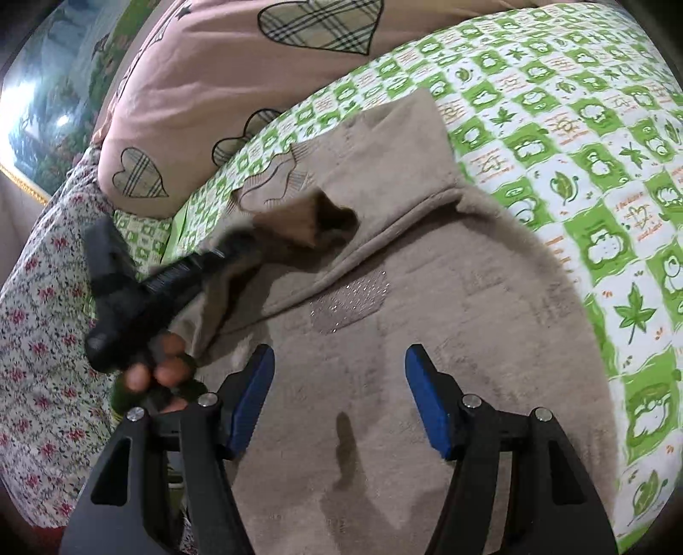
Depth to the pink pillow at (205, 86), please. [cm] 34.7 cm
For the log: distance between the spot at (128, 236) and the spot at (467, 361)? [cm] 85.9 cm
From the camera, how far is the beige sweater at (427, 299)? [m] 0.161 m
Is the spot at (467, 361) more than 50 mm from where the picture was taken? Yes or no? Yes
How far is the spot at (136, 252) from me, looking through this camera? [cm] 59.9 cm
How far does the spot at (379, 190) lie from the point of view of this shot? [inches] 9.2 in
